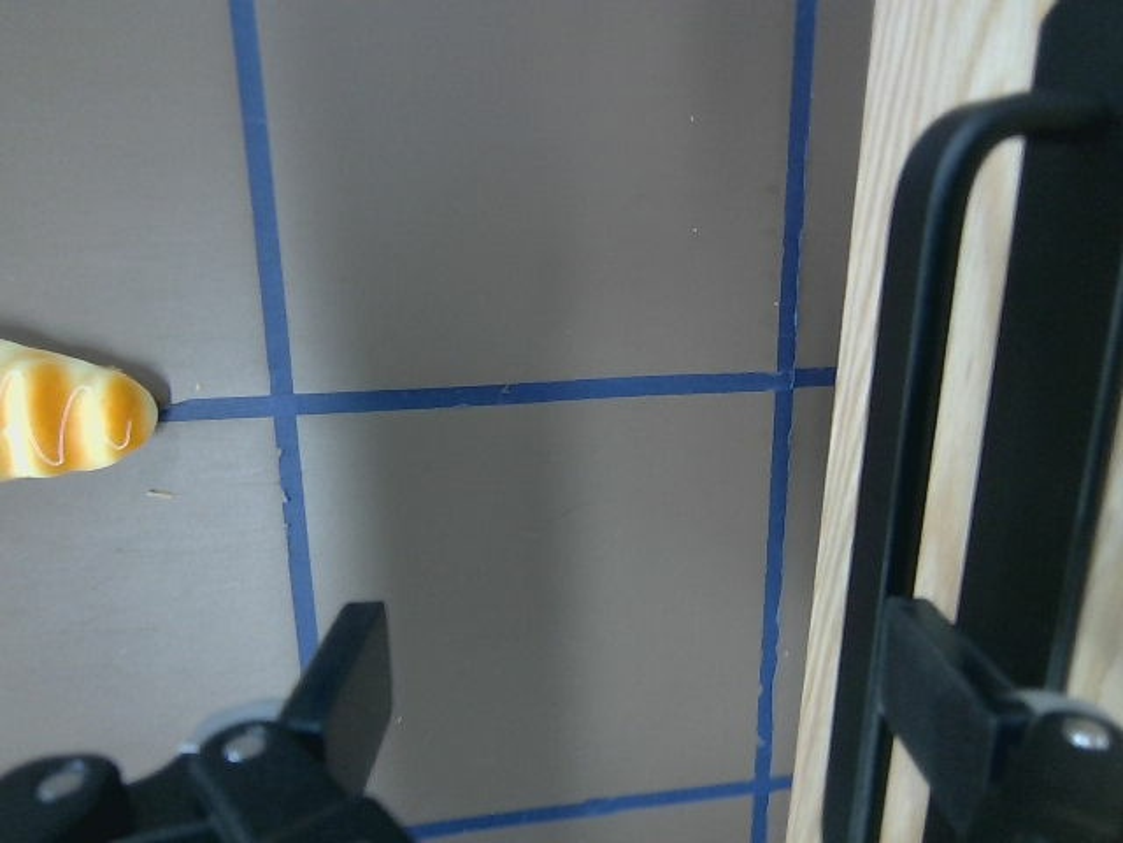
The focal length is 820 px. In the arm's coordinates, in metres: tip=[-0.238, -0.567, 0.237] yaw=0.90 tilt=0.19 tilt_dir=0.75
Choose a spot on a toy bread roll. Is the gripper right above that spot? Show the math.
Toy bread roll: at (72, 413)
Where the gripper would land: (519, 388)
Offset right in the image ≈ -0.182 m
Offset up in the image ≈ 0.004 m
Image right, in the arm's axes = (cos(yaw), sin(yaw)) = (cos(0.90), sin(0.90)) = (0.622, 0.783)
Image up, in the arm's axes = (-sin(yaw), cos(yaw)) = (-0.783, 0.622)
Move = offset right × image right + offset up × image up = -0.182 × (0.622, 0.783) + 0.004 × (-0.783, 0.622) = (-0.116, -0.140) m
Goal = tip + move = (-0.238, -0.567) + (-0.116, -0.140) = (-0.354, -0.707) m
Distance to move = √((-0.116)² + (-0.140)²) = 0.182 m
Lined up (within 0.02 m)? 0.182 ≥ 0.02, so no
